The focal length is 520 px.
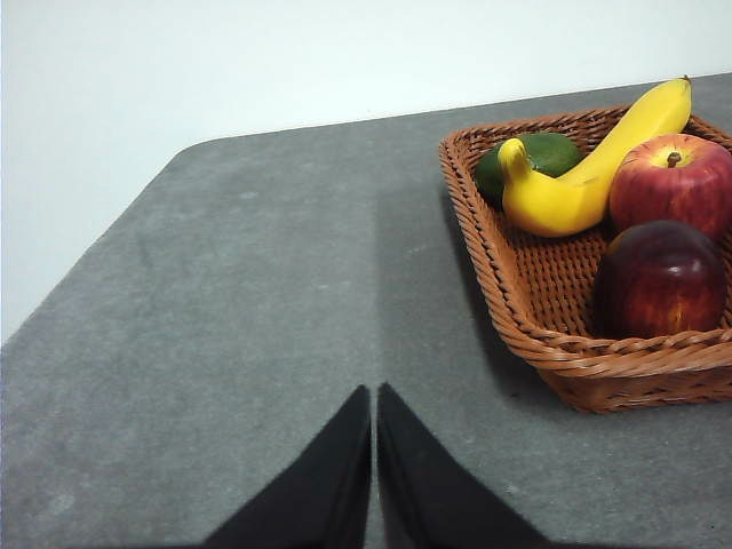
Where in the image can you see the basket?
(519, 293)

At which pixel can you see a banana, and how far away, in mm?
(594, 165), 362 mm

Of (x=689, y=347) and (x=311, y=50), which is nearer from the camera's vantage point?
(x=689, y=347)

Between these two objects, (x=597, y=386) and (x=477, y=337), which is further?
(x=477, y=337)

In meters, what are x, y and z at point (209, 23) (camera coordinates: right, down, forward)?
(-0.202, -0.309, 0.641)

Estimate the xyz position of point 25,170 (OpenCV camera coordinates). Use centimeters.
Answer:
(-49.0, -14.6, 73.2)

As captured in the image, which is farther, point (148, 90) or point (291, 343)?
point (148, 90)

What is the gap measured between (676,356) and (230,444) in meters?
0.208

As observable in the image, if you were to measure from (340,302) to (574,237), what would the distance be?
172 millimetres

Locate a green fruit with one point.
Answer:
[535, 158]

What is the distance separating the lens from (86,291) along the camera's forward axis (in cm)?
41.3

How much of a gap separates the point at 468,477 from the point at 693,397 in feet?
0.700

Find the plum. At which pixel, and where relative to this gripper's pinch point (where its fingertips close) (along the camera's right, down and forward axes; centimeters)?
(661, 279), offset (12.9, -2.8, 11.4)

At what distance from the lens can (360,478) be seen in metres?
0.098

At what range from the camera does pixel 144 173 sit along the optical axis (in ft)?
2.426

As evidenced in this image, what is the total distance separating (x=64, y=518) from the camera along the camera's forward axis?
0.241 metres

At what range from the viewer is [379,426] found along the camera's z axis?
0.114m

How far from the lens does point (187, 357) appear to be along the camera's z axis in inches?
12.94

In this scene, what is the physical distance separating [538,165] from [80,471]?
1.124 ft

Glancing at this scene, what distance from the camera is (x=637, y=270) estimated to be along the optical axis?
0.806 ft

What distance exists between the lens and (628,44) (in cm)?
67.0

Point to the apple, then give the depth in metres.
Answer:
[673,181], 0.295 metres
